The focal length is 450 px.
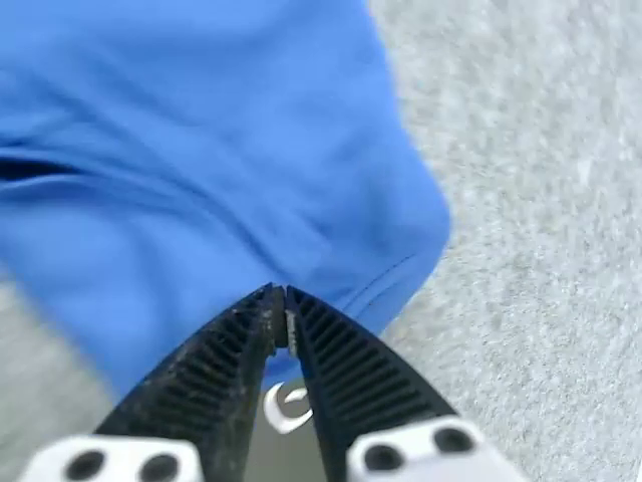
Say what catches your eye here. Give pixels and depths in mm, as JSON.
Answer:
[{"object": "blue cloth", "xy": [202, 151], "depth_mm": 143}]

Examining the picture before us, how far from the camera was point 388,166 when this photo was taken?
166 mm

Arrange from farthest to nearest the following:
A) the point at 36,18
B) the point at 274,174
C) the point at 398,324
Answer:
the point at 398,324 > the point at 274,174 > the point at 36,18

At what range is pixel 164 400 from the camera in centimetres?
8.8

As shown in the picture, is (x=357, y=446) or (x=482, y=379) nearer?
(x=357, y=446)

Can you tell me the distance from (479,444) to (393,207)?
0.10 metres

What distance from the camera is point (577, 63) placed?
0.677ft

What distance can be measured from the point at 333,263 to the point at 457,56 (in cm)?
9.6

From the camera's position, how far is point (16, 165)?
12.9 cm

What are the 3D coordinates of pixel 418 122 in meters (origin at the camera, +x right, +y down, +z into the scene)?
(0.042, -0.046, 0.185)

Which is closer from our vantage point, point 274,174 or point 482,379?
point 274,174

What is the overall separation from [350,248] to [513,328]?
0.474 ft

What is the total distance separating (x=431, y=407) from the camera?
87 millimetres

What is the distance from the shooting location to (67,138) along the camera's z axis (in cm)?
12.9

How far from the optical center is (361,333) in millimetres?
109

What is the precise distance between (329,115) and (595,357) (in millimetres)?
267

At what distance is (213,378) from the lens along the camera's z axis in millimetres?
95

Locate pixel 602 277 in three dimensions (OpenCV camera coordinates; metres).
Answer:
(0.172, 0.026, 0.274)
